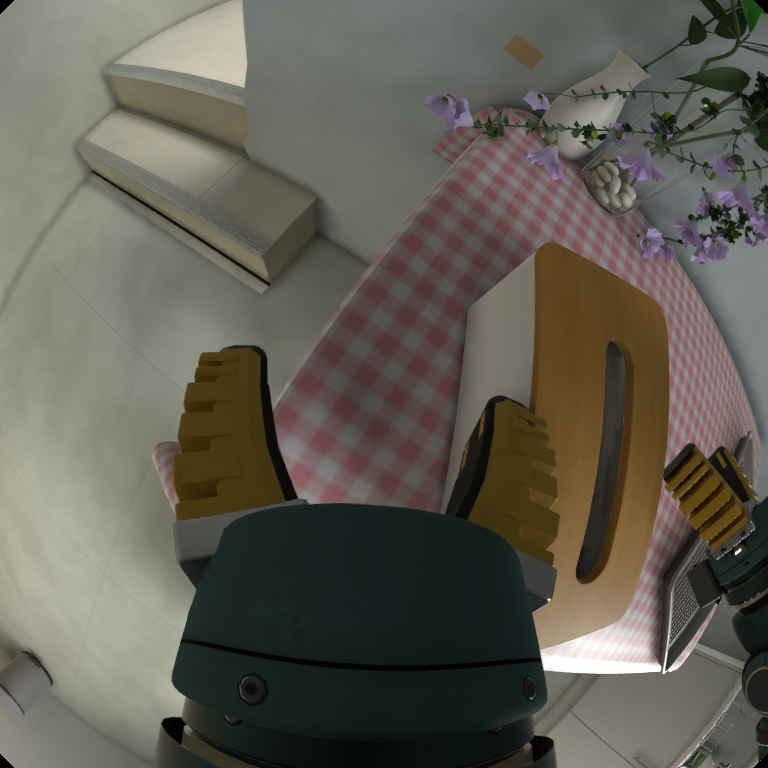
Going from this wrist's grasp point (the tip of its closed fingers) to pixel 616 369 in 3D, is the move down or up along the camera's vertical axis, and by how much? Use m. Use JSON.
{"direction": "up", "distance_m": 0.023}

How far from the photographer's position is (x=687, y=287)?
0.331 meters

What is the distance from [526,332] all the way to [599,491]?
15.3 cm

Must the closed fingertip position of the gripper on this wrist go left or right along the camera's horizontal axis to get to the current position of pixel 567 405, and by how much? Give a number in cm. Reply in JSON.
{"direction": "right", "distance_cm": 9.0}

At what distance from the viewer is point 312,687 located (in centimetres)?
2.2

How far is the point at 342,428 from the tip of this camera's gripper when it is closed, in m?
0.096

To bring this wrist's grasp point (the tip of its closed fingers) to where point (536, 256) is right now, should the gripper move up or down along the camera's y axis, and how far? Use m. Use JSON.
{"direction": "up", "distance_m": 0.077}

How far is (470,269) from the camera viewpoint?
0.242 m

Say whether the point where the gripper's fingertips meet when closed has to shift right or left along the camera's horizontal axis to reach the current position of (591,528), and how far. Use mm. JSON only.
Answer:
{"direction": "right", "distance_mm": 164}

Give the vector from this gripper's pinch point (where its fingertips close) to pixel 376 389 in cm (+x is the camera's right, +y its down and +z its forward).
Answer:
(-0.1, -0.8, 9.9)

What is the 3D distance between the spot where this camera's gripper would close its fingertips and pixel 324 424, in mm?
96

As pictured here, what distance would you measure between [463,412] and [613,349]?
139 mm

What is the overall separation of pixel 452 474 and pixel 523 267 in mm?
138

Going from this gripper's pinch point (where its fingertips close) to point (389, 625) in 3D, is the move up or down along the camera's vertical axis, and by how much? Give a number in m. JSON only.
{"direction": "down", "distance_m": 0.016}

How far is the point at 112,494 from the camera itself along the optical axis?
2.506 ft

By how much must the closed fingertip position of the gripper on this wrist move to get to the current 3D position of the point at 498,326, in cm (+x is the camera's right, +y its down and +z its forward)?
(7.1, -4.5, 6.1)

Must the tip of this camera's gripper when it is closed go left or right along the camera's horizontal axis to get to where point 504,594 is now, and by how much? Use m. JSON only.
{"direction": "right", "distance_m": 0.022}

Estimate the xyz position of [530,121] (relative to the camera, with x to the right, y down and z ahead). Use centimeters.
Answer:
(14.1, -25.3, 21.4)

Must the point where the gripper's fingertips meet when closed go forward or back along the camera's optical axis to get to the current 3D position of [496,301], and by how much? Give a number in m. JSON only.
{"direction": "forward", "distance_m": 0.068}

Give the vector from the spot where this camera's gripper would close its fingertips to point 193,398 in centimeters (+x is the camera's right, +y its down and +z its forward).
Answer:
(-4.8, -0.8, -4.1)
